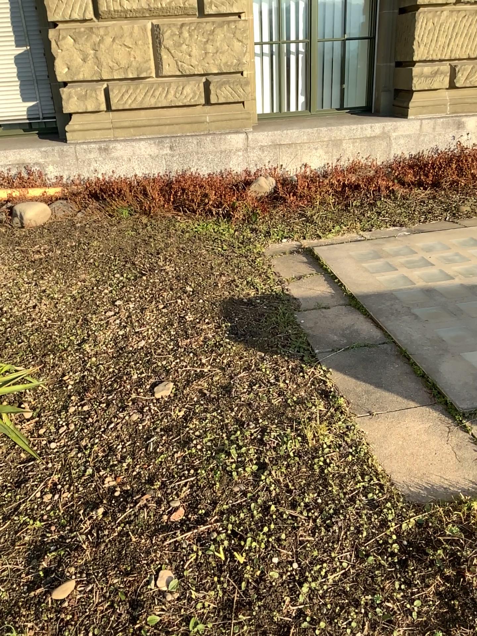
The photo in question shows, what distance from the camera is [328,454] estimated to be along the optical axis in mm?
1932

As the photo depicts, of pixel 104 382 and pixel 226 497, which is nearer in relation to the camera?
pixel 226 497

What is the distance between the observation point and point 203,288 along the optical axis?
11.1 feet

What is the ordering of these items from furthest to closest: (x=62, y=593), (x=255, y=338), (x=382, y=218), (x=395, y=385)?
(x=382, y=218) > (x=255, y=338) > (x=395, y=385) > (x=62, y=593)

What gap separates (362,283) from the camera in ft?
10.9

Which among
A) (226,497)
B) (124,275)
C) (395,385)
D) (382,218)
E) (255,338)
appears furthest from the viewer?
(382,218)

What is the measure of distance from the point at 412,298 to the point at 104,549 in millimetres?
2185

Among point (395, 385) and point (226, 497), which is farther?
point (395, 385)

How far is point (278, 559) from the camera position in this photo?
1532 millimetres

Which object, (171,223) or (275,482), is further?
(171,223)

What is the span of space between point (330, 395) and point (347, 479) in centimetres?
52

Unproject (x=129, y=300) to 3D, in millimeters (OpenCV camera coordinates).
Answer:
(-660, -64, 3225)

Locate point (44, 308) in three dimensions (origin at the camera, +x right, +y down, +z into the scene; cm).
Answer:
(-116, -2, 317)

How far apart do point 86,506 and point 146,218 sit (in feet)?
11.2

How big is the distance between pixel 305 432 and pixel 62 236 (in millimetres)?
3127

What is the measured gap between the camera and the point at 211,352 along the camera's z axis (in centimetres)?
263

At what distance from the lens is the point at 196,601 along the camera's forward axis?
1.41 metres

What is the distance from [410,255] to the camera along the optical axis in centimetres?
372

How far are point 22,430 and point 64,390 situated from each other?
12.1 inches

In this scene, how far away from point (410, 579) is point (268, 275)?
235 centimetres

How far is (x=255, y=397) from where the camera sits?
2273 mm

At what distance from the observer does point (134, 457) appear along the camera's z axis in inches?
76.2

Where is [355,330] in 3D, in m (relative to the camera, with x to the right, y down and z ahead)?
(0.62, 0.10, 2.80)
